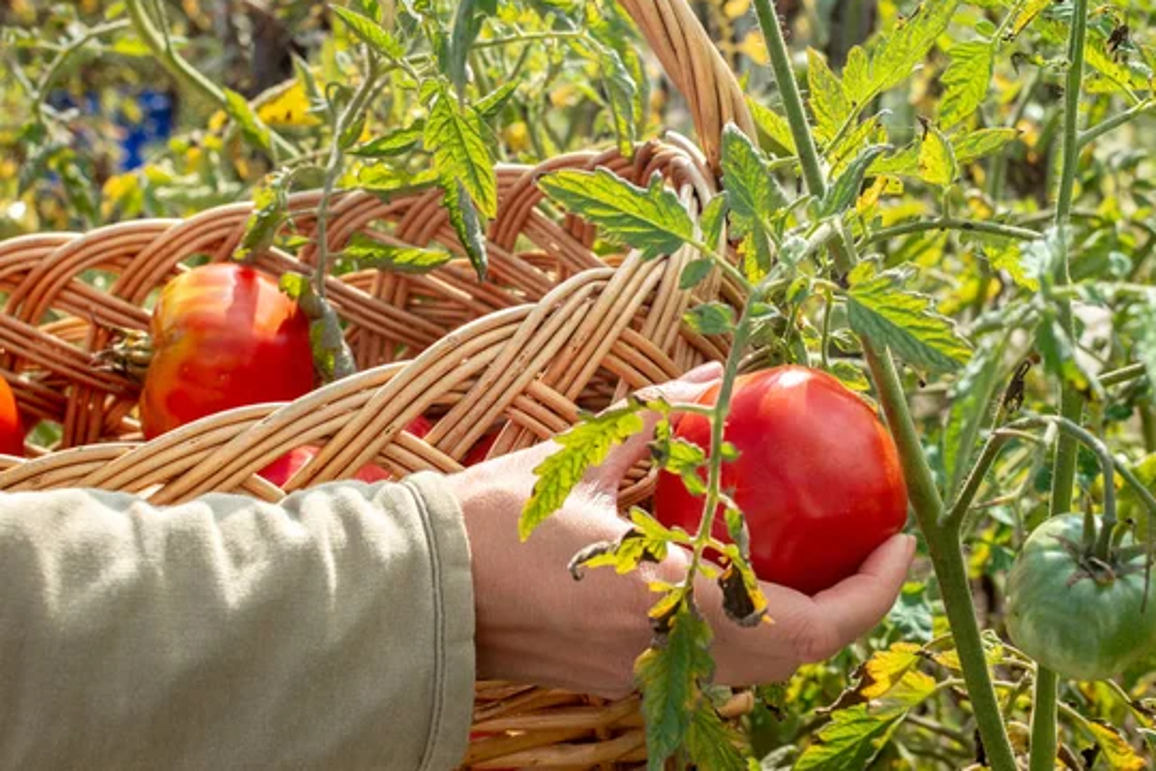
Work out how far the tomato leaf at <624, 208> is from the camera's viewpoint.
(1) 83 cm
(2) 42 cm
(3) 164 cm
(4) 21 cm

(1) 83 cm

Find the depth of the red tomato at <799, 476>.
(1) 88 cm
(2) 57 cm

(1) 88 cm

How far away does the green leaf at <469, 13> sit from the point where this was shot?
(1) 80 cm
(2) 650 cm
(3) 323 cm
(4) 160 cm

(1) 80 cm

